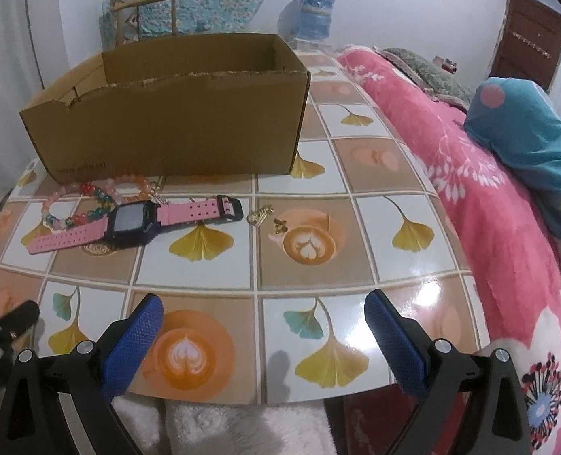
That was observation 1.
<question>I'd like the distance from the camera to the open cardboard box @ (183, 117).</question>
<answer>7.8 inches</answer>
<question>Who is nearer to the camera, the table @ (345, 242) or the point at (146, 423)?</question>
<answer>the point at (146, 423)</answer>
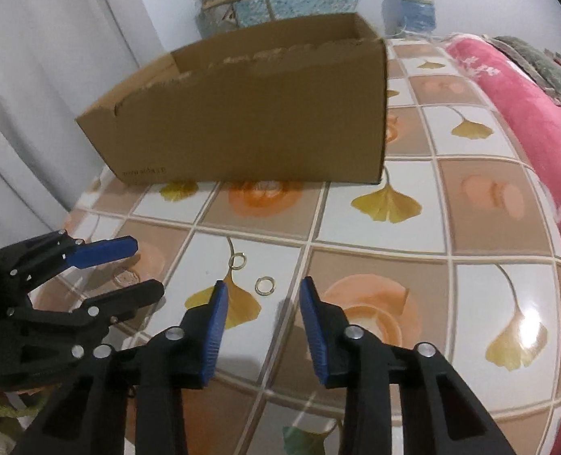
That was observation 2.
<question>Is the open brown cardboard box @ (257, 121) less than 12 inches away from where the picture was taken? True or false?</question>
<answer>true</answer>
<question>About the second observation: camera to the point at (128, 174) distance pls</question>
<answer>10.1 inches</answer>
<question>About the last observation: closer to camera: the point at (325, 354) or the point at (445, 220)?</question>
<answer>the point at (325, 354)</answer>
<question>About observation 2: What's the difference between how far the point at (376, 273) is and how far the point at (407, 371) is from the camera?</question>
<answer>3.3 inches</answer>
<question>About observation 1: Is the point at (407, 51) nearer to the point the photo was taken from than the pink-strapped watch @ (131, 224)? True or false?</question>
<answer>false</answer>
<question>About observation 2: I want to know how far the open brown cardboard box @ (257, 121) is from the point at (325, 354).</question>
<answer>6.5 inches</answer>
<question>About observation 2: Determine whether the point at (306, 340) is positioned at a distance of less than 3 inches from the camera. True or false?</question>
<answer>false</answer>
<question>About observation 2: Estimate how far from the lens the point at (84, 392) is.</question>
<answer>1.7 inches</answer>
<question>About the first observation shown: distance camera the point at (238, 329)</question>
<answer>6.6 inches</answer>
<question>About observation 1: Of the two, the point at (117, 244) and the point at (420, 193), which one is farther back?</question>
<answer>the point at (420, 193)</answer>
